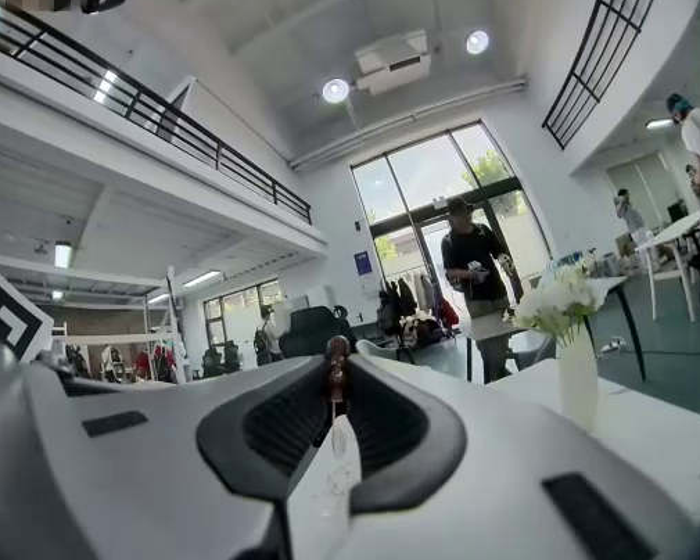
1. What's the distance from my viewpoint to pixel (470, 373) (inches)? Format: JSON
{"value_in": 61.2}
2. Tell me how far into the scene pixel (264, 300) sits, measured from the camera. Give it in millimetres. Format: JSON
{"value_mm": 5209}
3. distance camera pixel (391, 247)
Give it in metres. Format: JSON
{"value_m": 4.359}
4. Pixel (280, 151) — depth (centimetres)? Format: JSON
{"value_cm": 426.9}
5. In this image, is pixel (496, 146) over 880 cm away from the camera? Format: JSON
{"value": false}
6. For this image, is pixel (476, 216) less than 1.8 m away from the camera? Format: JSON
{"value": false}
